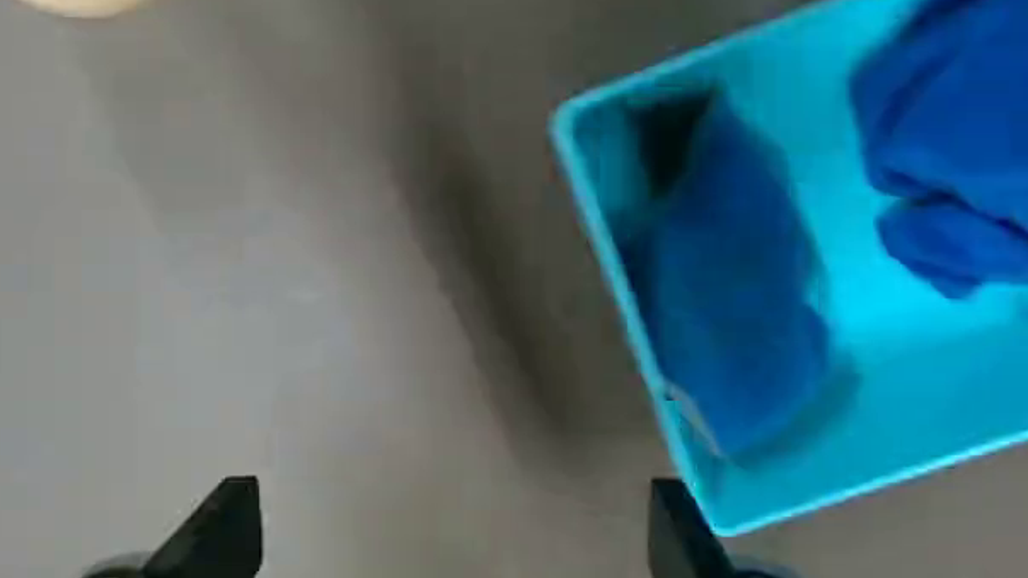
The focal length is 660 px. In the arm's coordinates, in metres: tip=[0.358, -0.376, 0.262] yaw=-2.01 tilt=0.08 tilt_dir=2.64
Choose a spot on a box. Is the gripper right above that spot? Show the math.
Box: pixel (918, 386)
Spot straight below the gripper: (489, 268)
Error right in the picture ≈ 0.255 m
Error up in the picture ≈ -0.067 m
Picture right, in the arm's axes = (cos(yaw), sin(yaw)) = (cos(-2.01), sin(-2.01)) = (-0.425, -0.905)
Picture up, in the arm's axes = (-sin(yaw), cos(yaw)) = (0.905, -0.425)
Move = error right × picture right + error up × picture up = 0.255 × (-0.425, -0.905) + (-0.067) × (0.905, -0.425) = (-0.169, -0.202) m
New position = tip + move = (0.358, -0.376) + (-0.169, -0.202) = (0.189, -0.578) m
Length of the move = √((-0.169)² + (-0.202)²) = 0.263 m
Lined up (within 0.02 m)? 0.263 ≥ 0.02, so no
